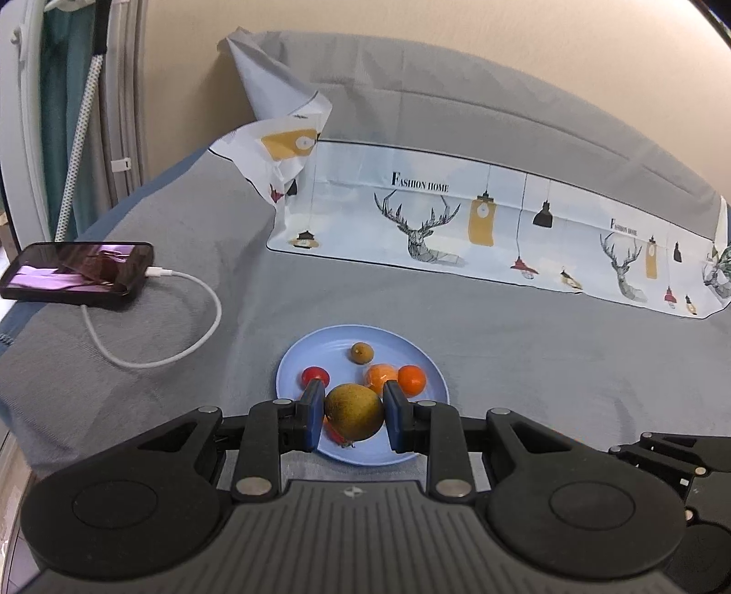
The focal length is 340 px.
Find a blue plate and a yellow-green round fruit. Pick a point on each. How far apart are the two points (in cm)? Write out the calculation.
Blue plate: pixel (293, 366), depth ≈ 38.2 cm
Yellow-green round fruit: pixel (354, 412), depth ≈ 12.5 cm
Difference in the image plane ≈ 7.8 cm
Depth difference = 38.2 - 12.5 = 25.7 cm
Total distance = √(difference in the image plane² + depth difference²) = √(7.8² + 25.7²) = 26.9 cm
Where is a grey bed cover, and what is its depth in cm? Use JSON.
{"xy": [548, 357], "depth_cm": 48.6}
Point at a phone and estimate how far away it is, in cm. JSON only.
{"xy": [78, 272], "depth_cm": 21.1}
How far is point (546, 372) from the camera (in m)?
0.459
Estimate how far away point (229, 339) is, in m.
0.395
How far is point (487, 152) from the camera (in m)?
0.649
